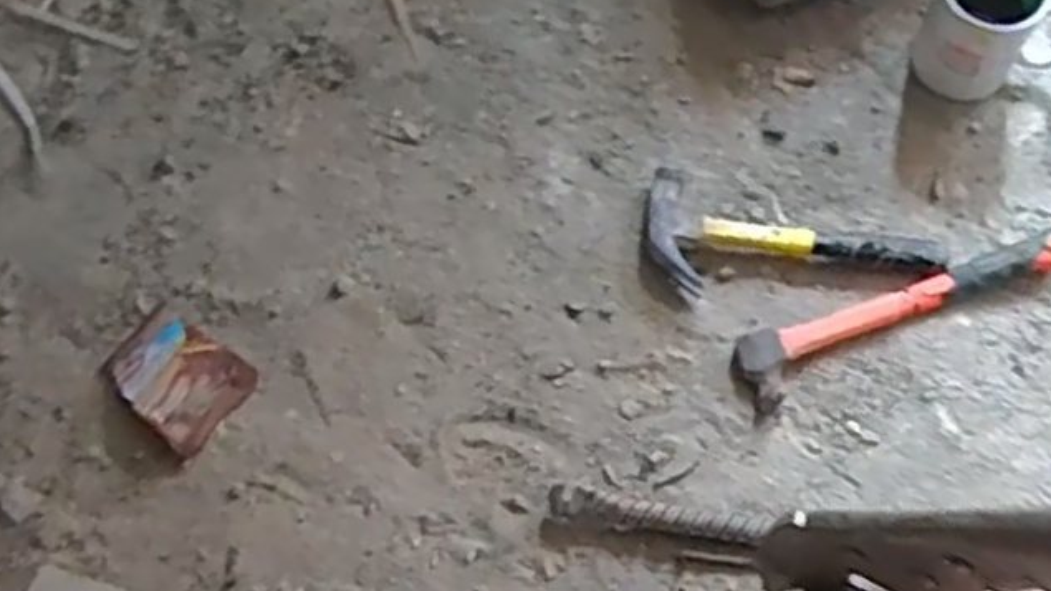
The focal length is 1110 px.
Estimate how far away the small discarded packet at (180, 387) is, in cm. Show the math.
Edges: (129, 335), (224, 421)
Physical span ≈ 9.2 cm
Apparent span = √((224 − 129)² + (421 − 335)²) = 128 px
Distance from the camera = focal length × physical span ÷ apparent span = 1110 × 9.2 ÷ 128 = 79.8 cm
